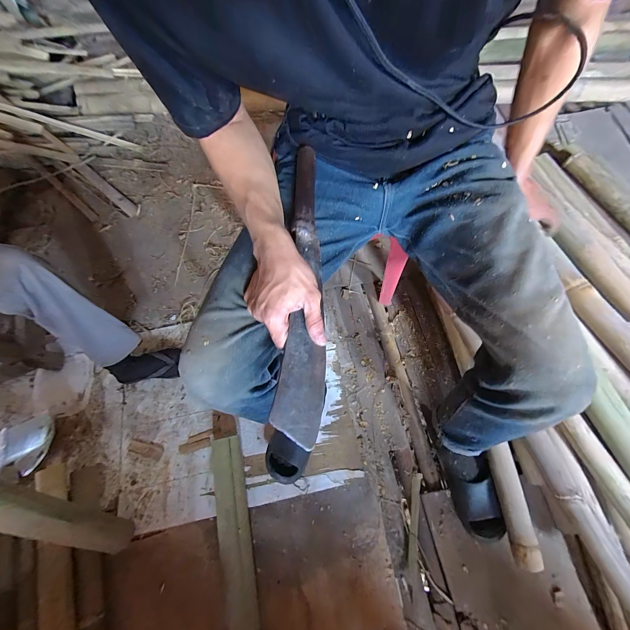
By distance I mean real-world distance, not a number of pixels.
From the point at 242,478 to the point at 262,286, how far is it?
67.3 cm

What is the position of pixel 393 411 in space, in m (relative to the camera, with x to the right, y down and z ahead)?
(0.247, 0.305, 0.841)

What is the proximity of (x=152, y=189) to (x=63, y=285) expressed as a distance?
0.717 metres

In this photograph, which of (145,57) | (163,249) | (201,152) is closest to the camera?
(145,57)

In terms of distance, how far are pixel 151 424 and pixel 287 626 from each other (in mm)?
646

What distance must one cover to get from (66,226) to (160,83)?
1093 millimetres

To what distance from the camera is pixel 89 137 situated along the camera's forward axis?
1.178 metres

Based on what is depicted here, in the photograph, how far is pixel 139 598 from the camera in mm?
720

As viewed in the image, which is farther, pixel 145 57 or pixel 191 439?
pixel 191 439

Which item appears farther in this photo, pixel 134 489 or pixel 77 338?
pixel 134 489

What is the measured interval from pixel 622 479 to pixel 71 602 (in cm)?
133.0

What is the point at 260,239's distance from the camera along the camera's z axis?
1.118 ft

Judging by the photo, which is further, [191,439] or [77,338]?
[191,439]

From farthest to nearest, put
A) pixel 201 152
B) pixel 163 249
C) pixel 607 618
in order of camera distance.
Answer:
pixel 201 152 → pixel 163 249 → pixel 607 618

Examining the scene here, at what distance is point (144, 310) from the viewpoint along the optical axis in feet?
3.101

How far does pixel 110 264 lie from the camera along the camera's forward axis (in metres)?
1.016

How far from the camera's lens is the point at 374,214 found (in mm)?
452

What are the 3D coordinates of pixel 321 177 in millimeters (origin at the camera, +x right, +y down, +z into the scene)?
(11, -226, 439)

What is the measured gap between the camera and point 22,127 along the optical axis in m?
1.069

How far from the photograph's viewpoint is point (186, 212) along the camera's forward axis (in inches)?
42.96

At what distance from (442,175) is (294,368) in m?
0.381

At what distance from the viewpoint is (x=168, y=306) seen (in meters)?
0.940

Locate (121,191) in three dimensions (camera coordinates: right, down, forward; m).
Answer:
(-0.811, -0.515, 1.116)
